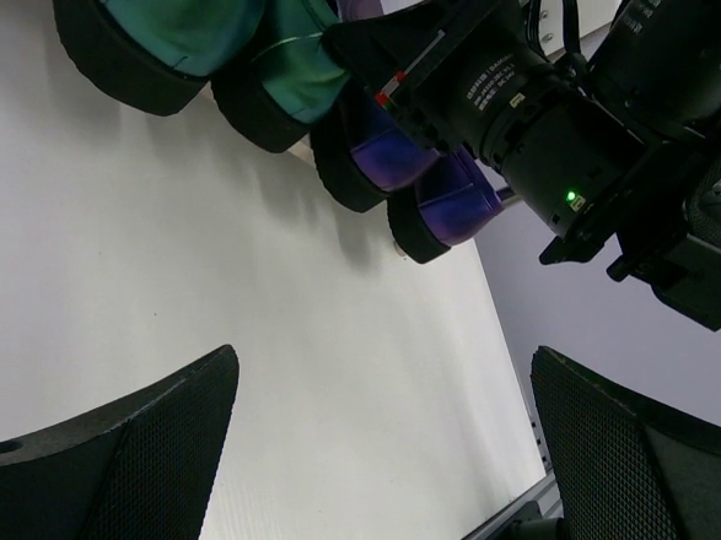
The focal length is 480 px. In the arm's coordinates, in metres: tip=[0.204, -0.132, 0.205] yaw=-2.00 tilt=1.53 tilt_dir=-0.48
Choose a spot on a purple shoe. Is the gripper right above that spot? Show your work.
Purple shoe: pixel (451, 203)
Spot straight below the gripper: (86, 469)
Error right in the image ≈ 0.181 m
Error up in the image ≈ 0.264 m
Image right, in the arm's axes = (cos(yaw), sin(yaw)) = (cos(-2.00), sin(-2.00)) = (-0.416, -0.909)
Image up, in the arm's axes = (-sin(yaw), cos(yaw)) = (0.909, -0.416)
Move = error right * image right + error up * image up = 0.181 * (-0.416, -0.909) + 0.264 * (0.909, -0.416) = (0.165, -0.274) m
Goal = tip + move = (0.204, -0.132) + (0.165, -0.274) = (0.369, -0.406) m
Length of the move = sqrt(0.165^2 + (-0.274)^2) = 0.320 m
Lined up (within 0.02 m)? 0.320 >= 0.02, so no
